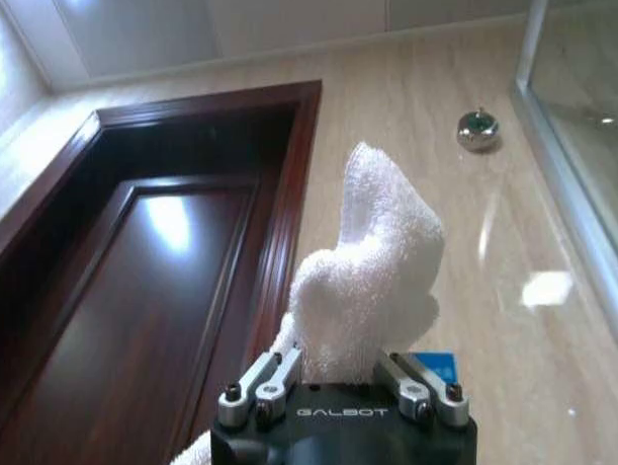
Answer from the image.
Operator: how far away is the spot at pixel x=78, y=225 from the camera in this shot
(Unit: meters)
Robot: About 1.013 m from the camera.
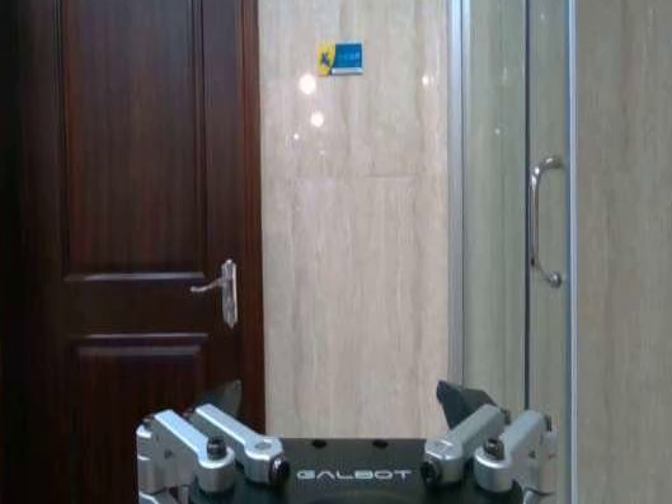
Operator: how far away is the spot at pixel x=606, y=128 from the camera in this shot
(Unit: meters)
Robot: About 1.113 m from the camera.
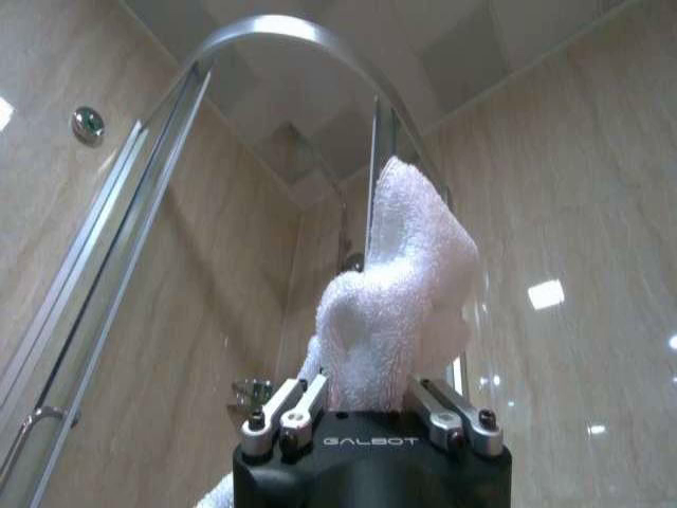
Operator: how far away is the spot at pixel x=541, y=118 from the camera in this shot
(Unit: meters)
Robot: About 1.234 m from the camera.
